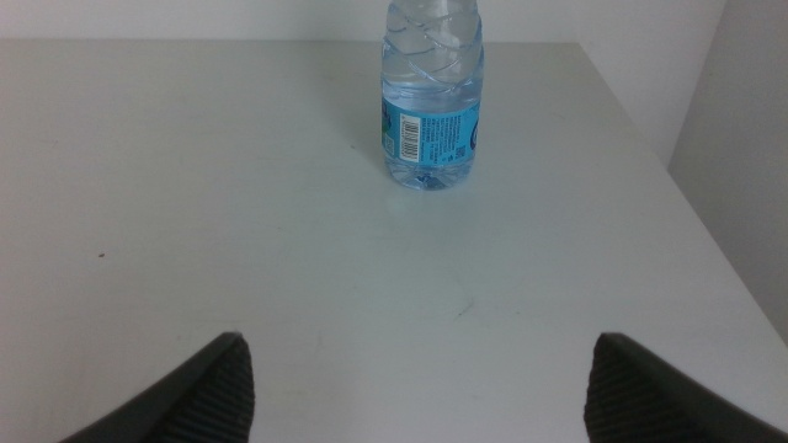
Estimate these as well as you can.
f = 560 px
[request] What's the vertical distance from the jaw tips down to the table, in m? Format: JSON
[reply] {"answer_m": 0.115}
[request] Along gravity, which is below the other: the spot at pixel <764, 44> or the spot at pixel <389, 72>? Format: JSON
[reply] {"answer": "spot at pixel <764, 44>"}
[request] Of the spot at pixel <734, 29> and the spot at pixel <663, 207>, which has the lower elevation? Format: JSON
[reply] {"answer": "spot at pixel <663, 207>"}
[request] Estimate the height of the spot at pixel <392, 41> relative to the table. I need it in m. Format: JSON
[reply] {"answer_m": 0.094}
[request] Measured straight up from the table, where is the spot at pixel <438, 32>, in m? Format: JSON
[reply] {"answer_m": 0.102}
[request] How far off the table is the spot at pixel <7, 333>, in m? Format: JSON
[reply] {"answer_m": 0.000}
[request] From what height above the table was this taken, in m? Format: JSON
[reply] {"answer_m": 0.213}
